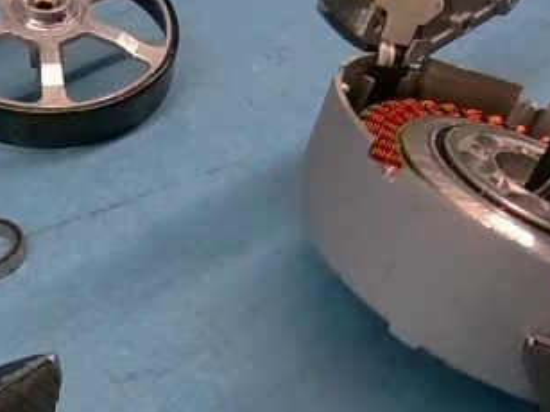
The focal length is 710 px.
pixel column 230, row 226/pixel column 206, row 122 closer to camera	pixel column 230, row 226
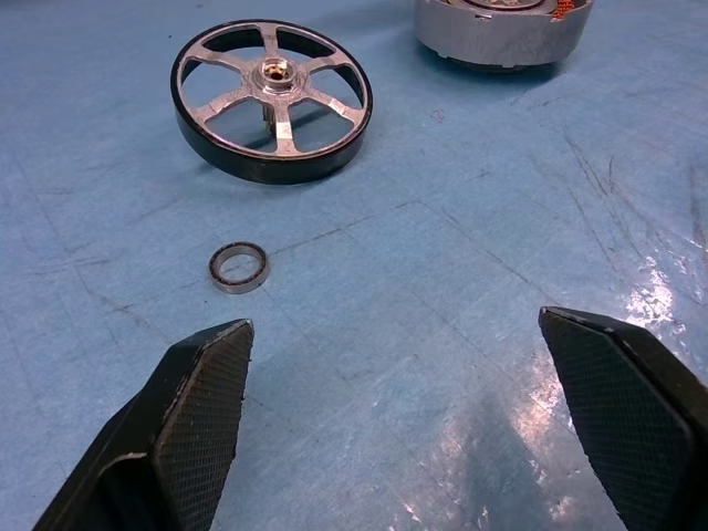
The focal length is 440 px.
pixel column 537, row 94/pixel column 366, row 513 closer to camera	pixel column 366, row 513
